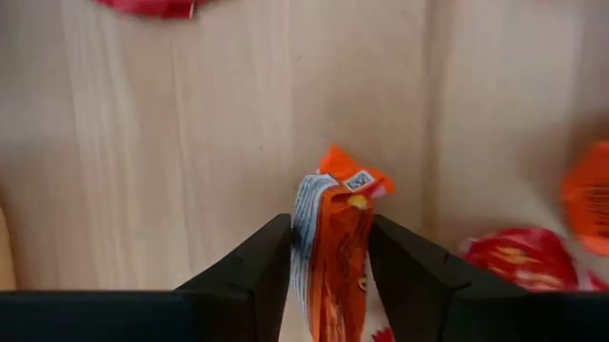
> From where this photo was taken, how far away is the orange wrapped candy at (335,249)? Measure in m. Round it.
0.10 m
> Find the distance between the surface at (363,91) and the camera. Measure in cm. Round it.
11 cm
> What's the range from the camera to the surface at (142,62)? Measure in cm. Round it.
12 cm
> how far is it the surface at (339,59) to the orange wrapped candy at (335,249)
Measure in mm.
67 mm
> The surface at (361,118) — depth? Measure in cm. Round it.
11 cm
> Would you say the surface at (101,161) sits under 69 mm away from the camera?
Nope
